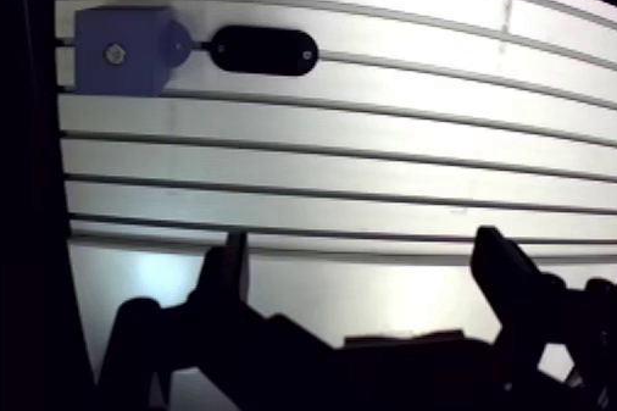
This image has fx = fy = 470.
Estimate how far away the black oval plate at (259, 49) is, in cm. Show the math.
Physical size ≈ 4.6 cm
Opposite edges: (259, 74), (262, 26)
Size in the image = √((262 - 259)² + (74 - 26)²) = 48 px
Depth = focal length × physical size / size in the image = 470 × 4.6 / 48 = 45.0 cm
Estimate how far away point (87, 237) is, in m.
0.518
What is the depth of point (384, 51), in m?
0.448
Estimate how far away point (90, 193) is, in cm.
49.8
